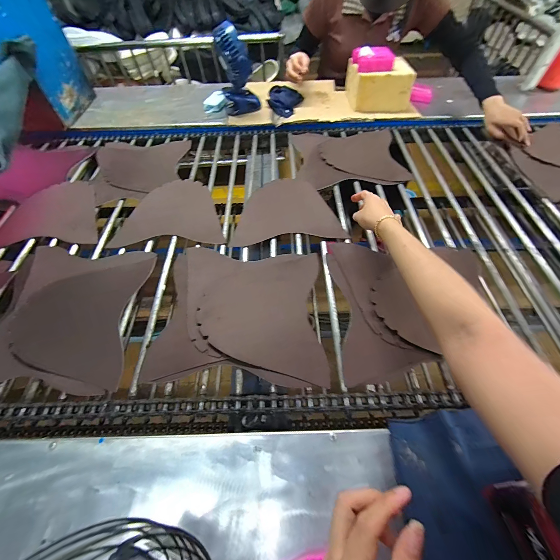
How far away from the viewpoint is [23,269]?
583 millimetres

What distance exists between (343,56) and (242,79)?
0.433 metres

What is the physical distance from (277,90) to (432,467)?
108.4cm

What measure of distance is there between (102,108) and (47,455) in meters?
1.115

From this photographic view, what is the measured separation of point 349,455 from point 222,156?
2.689 ft

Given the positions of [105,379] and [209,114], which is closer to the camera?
[105,379]

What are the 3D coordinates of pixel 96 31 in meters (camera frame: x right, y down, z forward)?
(-0.825, -1.115, 1.199)

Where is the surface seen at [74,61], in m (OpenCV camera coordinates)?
(-0.696, -0.738, 0.904)

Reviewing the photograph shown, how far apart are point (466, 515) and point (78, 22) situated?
1961 mm

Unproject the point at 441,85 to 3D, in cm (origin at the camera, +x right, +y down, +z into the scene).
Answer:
(58.4, -70.3, 96.8)

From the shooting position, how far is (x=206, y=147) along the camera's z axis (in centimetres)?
84.2

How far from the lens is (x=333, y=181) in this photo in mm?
716

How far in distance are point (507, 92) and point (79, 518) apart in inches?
64.70

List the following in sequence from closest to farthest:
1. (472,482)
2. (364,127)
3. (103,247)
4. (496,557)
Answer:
(496,557) → (472,482) → (103,247) → (364,127)

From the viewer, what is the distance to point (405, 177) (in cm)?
72.5

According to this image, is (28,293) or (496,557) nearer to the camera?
(496,557)

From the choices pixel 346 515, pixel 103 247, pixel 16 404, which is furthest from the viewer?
pixel 103 247

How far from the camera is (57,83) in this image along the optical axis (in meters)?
0.829

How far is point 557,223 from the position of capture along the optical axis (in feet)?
2.028

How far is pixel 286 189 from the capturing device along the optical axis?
0.687 meters

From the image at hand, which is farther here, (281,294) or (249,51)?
(249,51)

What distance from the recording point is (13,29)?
701 mm

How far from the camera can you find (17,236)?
0.644m
